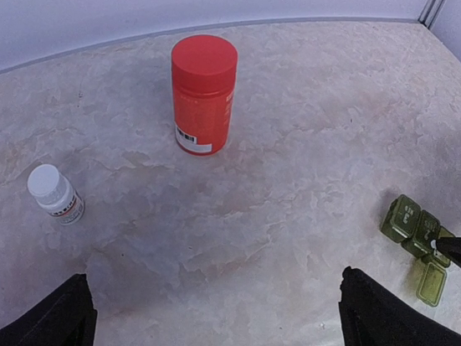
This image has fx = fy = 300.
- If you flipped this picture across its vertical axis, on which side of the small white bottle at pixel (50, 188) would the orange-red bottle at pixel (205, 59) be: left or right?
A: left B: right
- A
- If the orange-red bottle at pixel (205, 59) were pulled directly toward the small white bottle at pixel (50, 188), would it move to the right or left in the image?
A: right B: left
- B
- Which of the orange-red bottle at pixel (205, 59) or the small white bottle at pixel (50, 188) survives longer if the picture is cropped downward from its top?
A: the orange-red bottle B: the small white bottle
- B
